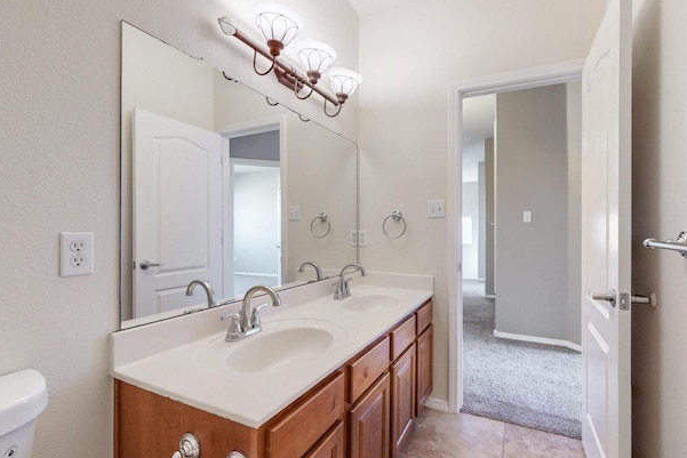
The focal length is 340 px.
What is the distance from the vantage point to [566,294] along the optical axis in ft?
10.7

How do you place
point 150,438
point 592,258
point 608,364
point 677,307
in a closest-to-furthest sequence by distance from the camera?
point 150,438 < point 677,307 < point 608,364 < point 592,258

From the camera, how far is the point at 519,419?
6.74 ft

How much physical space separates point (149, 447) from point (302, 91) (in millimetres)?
1678

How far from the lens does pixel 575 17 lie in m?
1.86

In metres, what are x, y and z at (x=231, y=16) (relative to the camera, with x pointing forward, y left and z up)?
(1.37, 0.45, 0.86)

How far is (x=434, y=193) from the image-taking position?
7.12 ft

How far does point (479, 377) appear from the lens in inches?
103

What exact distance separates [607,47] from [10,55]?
1847mm

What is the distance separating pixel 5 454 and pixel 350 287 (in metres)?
1.76

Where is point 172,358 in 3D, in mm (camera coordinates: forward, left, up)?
(1035, 522, -392)

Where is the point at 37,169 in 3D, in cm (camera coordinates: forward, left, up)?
(81, 74, 14)

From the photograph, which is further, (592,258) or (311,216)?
(311,216)

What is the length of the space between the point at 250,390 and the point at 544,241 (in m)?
3.30

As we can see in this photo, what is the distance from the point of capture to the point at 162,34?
111 cm

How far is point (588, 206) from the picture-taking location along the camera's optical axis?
5.50 feet

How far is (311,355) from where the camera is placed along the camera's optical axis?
133cm

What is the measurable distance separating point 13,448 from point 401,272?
1.91m

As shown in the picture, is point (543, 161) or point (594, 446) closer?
point (594, 446)

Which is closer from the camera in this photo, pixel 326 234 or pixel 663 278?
pixel 663 278

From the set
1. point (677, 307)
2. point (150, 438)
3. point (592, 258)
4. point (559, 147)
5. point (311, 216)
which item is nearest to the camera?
point (150, 438)

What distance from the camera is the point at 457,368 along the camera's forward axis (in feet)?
7.00

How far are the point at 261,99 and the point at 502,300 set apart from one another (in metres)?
3.07
